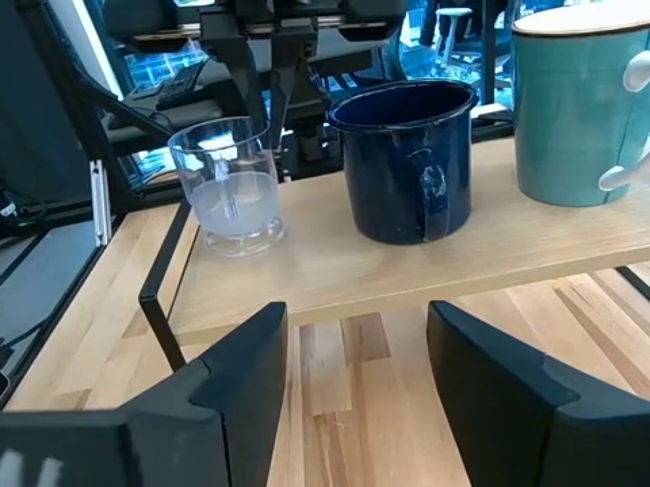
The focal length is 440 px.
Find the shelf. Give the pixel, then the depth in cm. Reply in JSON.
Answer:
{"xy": [448, 264], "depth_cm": 28.7}

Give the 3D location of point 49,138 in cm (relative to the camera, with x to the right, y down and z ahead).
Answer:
(-168.9, -64.3, 264.2)

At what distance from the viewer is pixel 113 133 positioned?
3.410 feet

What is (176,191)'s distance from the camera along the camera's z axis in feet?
2.73

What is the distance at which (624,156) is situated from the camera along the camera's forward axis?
285mm

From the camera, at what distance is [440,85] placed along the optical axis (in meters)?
0.32

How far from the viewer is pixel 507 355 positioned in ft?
0.24

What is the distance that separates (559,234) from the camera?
11.52 inches

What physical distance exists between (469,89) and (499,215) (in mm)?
93

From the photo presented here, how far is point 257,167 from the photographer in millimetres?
309

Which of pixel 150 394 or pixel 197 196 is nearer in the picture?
pixel 150 394

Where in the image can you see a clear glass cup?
(233, 183)

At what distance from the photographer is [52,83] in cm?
68.6

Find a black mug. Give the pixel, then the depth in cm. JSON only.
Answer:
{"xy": [408, 161], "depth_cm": 26.9}

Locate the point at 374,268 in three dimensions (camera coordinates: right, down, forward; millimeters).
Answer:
(34, 17, 298)

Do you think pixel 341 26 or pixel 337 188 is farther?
pixel 337 188

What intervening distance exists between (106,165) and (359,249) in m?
0.63

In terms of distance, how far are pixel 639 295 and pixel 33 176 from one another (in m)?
3.21

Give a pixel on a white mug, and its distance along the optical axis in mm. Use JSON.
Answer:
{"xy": [591, 103], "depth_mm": 268}

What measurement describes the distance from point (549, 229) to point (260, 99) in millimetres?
223

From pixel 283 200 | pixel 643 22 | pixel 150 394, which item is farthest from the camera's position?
pixel 283 200
